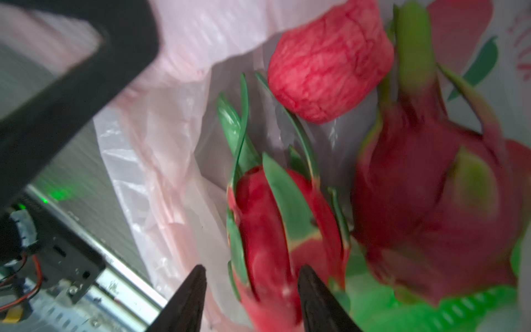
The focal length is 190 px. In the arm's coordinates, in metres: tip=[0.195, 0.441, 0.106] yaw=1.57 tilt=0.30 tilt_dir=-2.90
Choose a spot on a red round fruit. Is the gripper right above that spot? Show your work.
Red round fruit: at (327, 62)
Where the gripper would land: (259, 273)
Error right in the image ≈ 0.032 m
Error up in the image ≈ 0.097 m
Image right, in the arm's axes = (cos(yaw), sin(yaw)) = (cos(1.57), sin(1.57)) = (0.001, 1.000)
Image up, in the arm's axes = (-sin(yaw), cos(yaw)) = (-1.000, 0.001)
Move = error right × image right + error up × image up = 0.032 × (0.001, 1.000) + 0.097 × (-1.000, 0.001) = (-0.097, 0.032) m
New position = tip + move = (0.195, 0.441) + (-0.097, 0.032) = (0.098, 0.473) m
Length of the move = √((-0.097)² + 0.032²) = 0.102 m
Lined up (within 0.02 m)? 0.102 ≥ 0.02, so no
